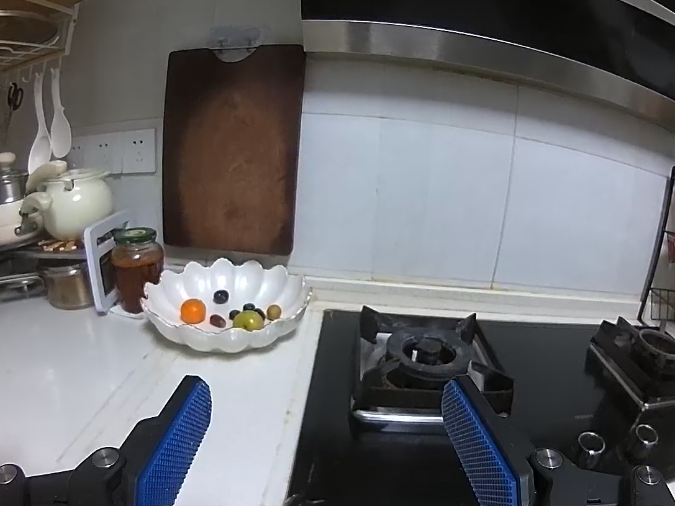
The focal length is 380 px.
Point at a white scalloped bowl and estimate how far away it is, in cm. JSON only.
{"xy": [246, 282], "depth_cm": 73.9}
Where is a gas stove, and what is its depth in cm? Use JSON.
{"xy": [608, 395], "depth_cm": 46.1}
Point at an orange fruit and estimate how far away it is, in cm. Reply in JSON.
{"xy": [191, 311], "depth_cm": 61.6}
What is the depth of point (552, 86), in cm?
58.2
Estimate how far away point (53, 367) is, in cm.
46.8
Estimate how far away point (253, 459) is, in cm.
37.2
